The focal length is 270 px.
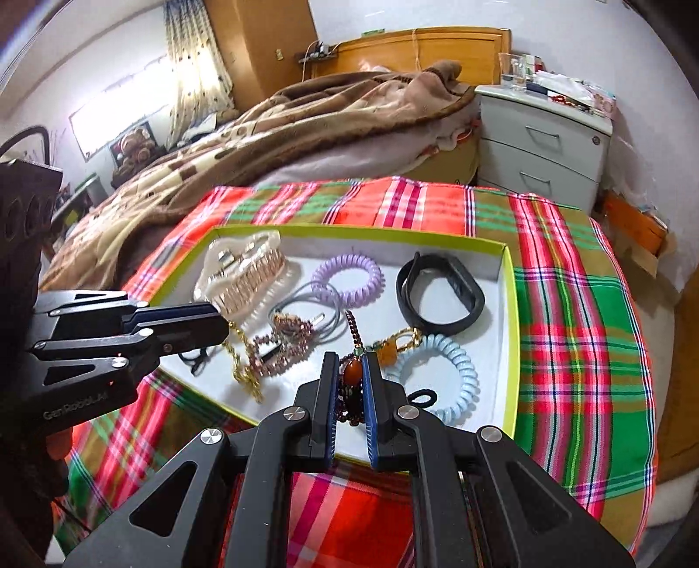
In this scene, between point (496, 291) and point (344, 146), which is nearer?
point (496, 291)

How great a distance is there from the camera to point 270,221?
29.7 cm

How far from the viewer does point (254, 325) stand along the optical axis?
0.196 metres

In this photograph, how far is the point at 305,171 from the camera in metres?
0.489

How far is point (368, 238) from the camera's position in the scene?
20.4 cm

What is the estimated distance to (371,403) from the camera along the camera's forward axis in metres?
0.086

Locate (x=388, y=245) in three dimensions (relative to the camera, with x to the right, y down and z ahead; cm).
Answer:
(3.1, -3.6, 20.0)

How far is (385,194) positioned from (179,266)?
22.4 cm

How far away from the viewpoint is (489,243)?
0.167 meters

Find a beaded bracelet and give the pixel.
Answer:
(350, 385)

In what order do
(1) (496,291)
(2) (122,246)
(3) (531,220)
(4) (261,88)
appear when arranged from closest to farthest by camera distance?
(1) (496,291), (3) (531,220), (2) (122,246), (4) (261,88)

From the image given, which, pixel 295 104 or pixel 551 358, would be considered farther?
pixel 295 104

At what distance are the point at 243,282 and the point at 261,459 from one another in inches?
6.06

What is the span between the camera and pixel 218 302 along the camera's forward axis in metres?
0.183

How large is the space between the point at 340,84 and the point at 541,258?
51.27 inches

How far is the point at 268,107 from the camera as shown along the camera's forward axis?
1.036m

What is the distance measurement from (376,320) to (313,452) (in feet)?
0.394

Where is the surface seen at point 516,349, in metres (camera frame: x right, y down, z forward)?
(0.085, 0.028, 0.115)
